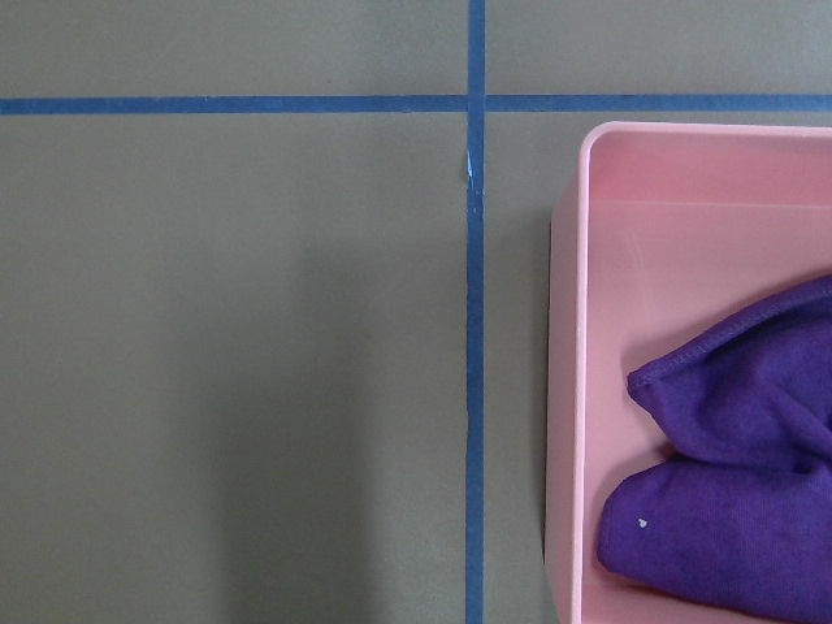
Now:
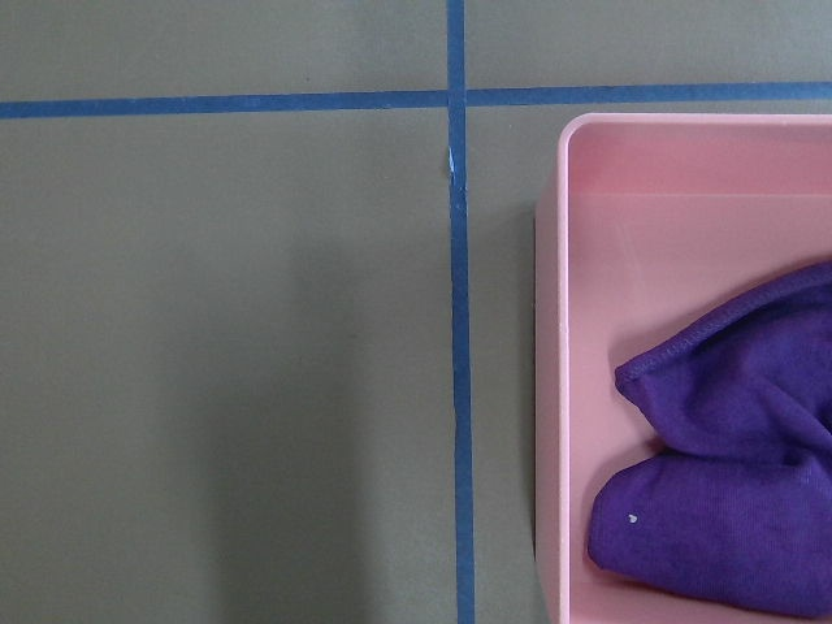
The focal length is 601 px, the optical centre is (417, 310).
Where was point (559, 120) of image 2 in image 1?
[578, 127]
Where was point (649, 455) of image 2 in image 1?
[659, 461]
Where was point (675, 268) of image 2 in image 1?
[689, 276]
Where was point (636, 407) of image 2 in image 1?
[647, 413]
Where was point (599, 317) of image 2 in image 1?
[613, 323]
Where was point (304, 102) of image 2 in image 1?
[325, 104]
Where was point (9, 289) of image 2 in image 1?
[30, 282]
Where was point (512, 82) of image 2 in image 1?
[531, 89]
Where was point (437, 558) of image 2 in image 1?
[447, 558]
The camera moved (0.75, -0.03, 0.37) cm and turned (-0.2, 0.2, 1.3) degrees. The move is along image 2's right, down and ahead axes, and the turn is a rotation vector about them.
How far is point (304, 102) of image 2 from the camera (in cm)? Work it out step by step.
Same point in image 1: (325, 104)
Lens distortion: small
Corrected for the turn = (325, 104) rotated by (0.2, -0.2, -1.3) degrees = (318, 104)
Disparity in x = 318 - 304 = 14 px
Pixels from centre = 318 - 417 = -99 px
Depth = (focal length * move right - pixels from centre * move ahead) / disparity = (601 * 0.75 - (-99) * 0.37) / 14 = (450.75 - (-36.63)) / 14 = 487.38 / 14 = 34.8 cm
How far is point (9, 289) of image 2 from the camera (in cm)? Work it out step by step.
Same point in image 1: (30, 282)
Lens distortion: small
Corrected for the turn = (30, 282) rotated by (0.2, -0.2, -1.3) degrees = (26, 289)
Disparity in x = 26 - 9 = 17 px
Pixels from centre = 26 - 417 = -391 px
Depth = (focal length * move right - pixels from centre * move ahead) / disparity = (601 * 0.75 - (-391) * 0.37) / 17 = (450.75 - (-144.67)) / 17 = 595.42 / 17 = 35.0 cm
